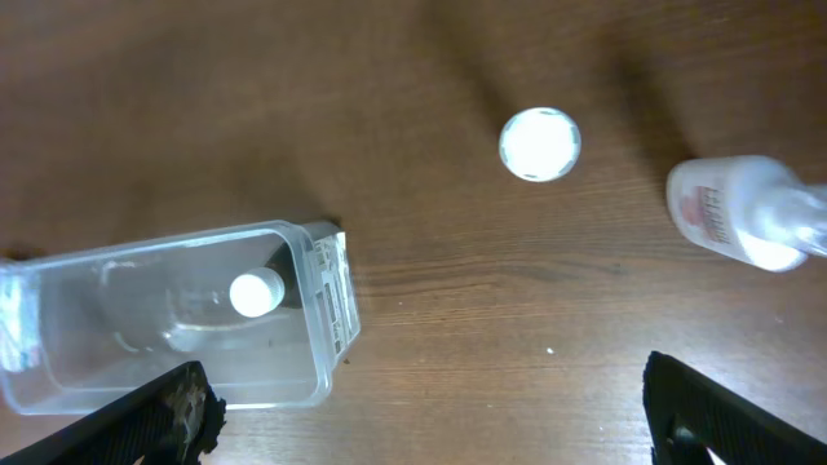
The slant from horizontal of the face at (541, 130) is 5°.
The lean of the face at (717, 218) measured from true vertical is 1°.
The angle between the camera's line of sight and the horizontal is 74°.
